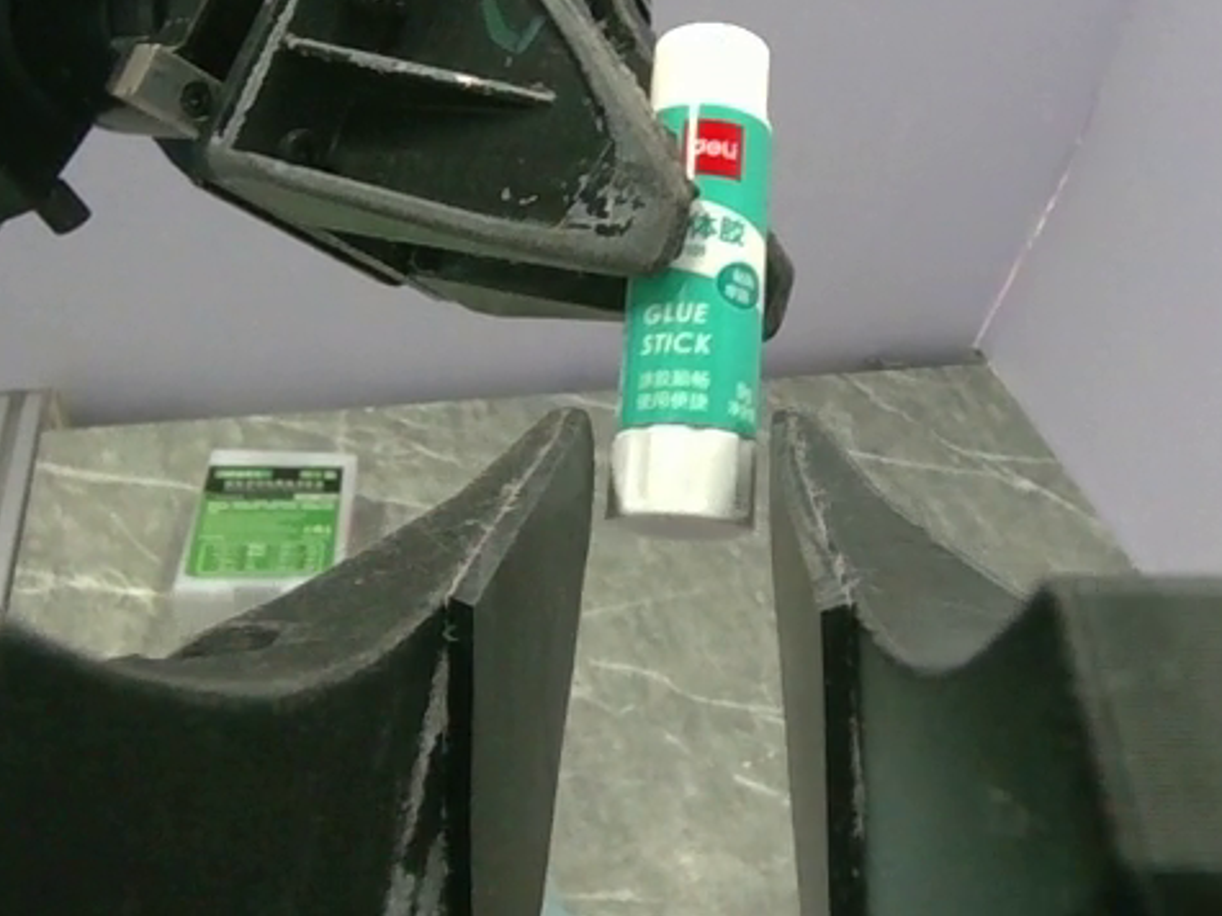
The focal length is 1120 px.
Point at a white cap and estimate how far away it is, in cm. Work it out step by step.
Pixel: (708, 60)
Edge pixels: (655, 63), (768, 74)
Apparent span = √((768 − 655)² + (74 − 63)²) = 114 px
True span ≈ 1.7 cm
Distance from the camera = focal length × true span / apparent span = 1120 × 1.7 / 114 = 16.7 cm
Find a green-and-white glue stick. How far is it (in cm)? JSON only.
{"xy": [693, 400], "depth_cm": 14.4}
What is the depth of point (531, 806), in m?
0.098
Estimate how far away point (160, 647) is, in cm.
60.0
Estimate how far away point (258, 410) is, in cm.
77.8
